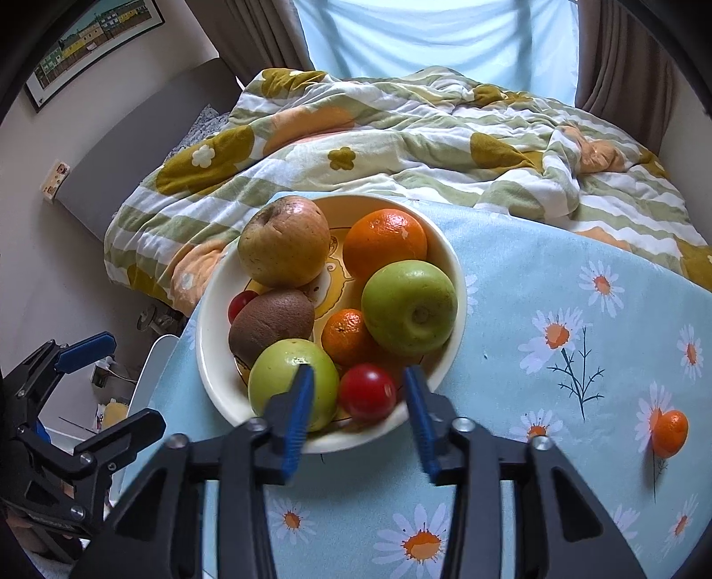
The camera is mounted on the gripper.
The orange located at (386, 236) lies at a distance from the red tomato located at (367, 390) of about 9.3 centimeters.
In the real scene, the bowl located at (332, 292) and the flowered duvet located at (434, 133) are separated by 54.8 centimeters, point to point.
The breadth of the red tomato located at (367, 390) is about 2.9 centimeters.
